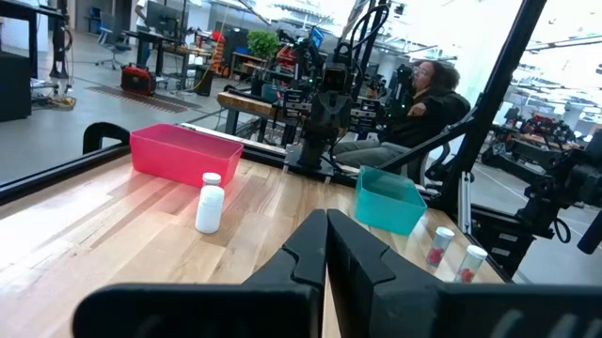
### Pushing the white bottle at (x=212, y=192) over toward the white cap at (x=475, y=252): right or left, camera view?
right

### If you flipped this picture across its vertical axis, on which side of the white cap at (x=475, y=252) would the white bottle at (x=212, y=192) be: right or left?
right

